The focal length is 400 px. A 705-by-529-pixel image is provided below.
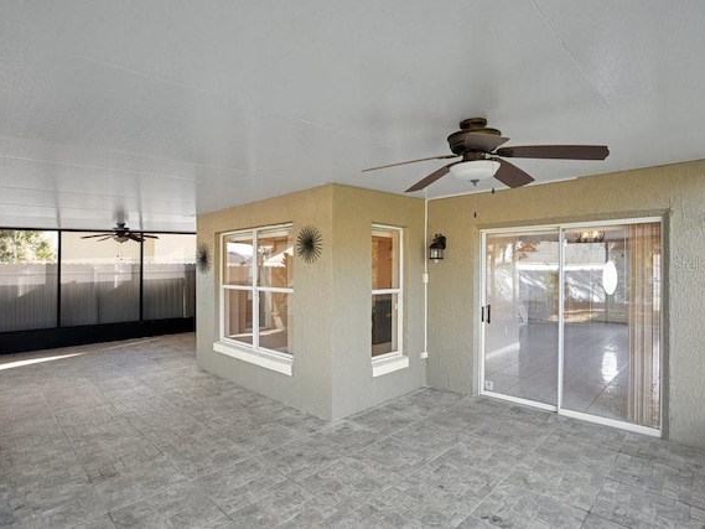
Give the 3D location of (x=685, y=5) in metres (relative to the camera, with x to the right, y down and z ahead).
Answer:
(1.17, -0.91, 1.39)

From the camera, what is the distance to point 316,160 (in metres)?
3.32

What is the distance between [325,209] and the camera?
4.24 metres

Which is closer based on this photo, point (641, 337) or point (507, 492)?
point (507, 492)

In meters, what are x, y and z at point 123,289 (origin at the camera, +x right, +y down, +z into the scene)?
(-5.49, 0.59, 9.45)

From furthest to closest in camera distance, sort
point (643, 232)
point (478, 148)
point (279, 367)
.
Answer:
1. point (279, 367)
2. point (643, 232)
3. point (478, 148)

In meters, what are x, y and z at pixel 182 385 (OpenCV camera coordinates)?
(-2.37, 1.70, 5.52)

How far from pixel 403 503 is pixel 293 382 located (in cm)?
220

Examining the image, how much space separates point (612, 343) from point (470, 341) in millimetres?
1468

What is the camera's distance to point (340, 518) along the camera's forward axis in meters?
2.55

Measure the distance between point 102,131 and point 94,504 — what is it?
2549 mm

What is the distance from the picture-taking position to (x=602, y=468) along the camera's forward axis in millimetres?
3128

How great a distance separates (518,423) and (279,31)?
4.09 meters

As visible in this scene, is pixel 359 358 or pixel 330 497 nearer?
pixel 330 497

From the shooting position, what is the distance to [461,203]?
4955mm

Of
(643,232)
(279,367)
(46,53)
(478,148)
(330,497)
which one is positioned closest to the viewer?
(46,53)

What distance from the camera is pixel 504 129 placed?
2629mm

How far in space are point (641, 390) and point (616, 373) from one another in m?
0.27

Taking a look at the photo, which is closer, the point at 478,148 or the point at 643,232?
the point at 478,148

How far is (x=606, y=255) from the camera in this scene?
414 centimetres

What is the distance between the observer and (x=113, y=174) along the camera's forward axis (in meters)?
3.72

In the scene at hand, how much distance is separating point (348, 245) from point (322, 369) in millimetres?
1367

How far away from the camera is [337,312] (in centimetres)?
420
